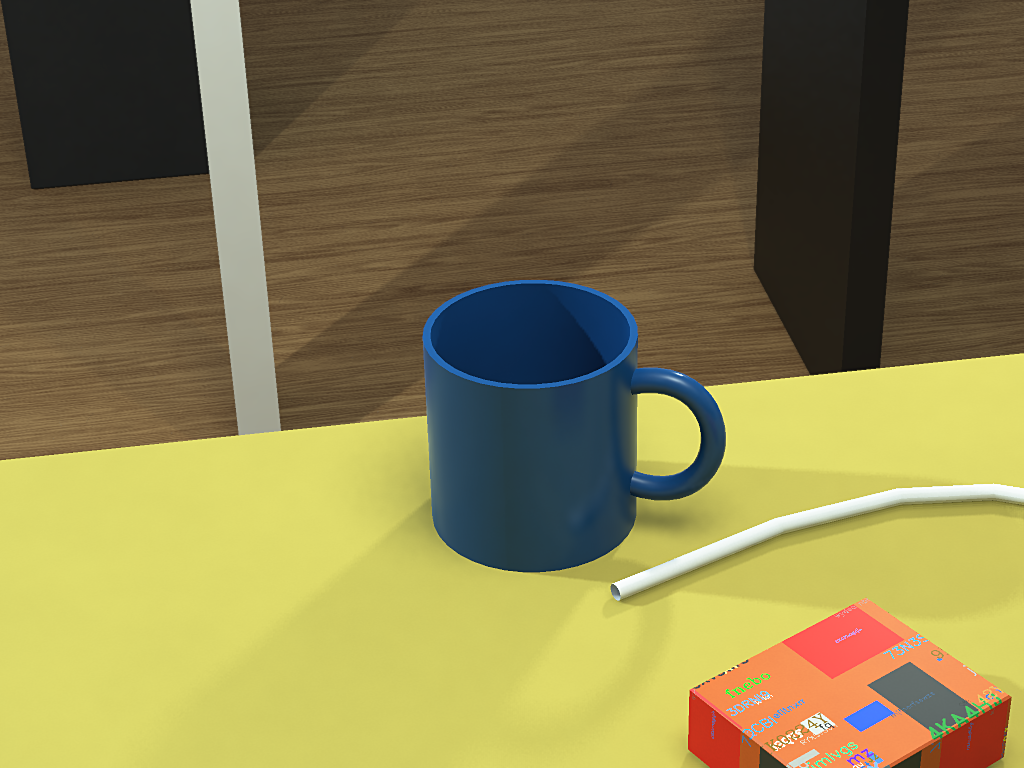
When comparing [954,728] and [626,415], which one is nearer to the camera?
[954,728]

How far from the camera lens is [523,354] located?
866 millimetres

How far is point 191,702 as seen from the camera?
2.503ft

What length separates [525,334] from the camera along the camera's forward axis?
2.825 feet

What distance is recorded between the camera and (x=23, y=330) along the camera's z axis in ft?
8.159

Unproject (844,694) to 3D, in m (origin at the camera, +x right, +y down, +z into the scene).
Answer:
(0.114, 0.106, 0.714)

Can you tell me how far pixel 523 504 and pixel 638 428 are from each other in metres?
0.118

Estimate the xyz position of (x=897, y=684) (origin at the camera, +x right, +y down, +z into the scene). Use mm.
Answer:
(132, 103, 718)

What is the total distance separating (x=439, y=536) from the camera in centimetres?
84.7

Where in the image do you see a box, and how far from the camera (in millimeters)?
(849,702), 710 millimeters

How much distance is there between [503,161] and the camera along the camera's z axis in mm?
2847

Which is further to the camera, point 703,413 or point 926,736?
point 703,413

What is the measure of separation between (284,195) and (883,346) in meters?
0.843

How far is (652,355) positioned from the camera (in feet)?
7.882

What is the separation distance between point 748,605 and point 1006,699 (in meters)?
0.123

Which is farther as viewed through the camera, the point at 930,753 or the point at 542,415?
the point at 542,415

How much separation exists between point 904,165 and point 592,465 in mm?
2086

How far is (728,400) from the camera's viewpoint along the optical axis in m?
0.929
